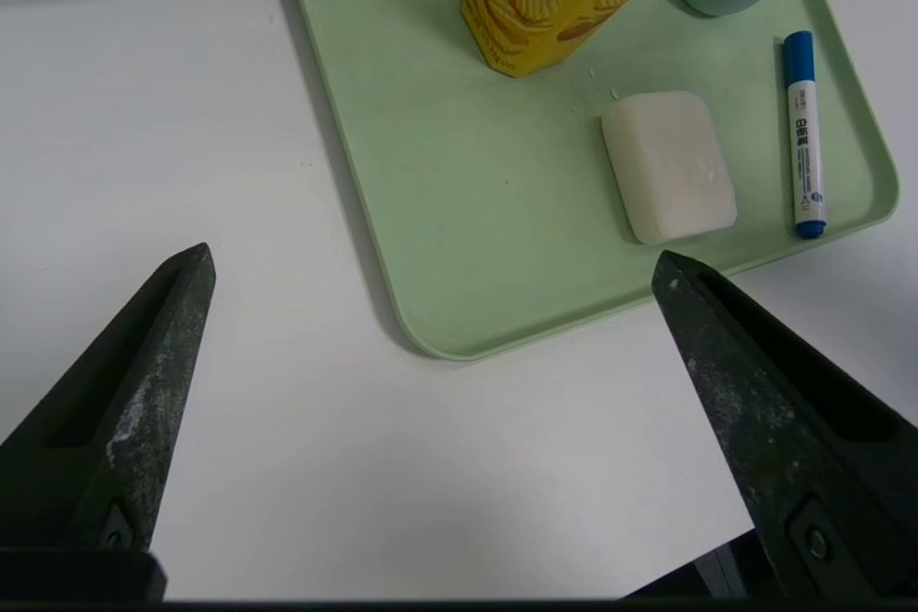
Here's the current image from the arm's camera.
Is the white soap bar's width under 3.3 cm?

no

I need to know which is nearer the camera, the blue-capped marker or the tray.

I'd say the tray.

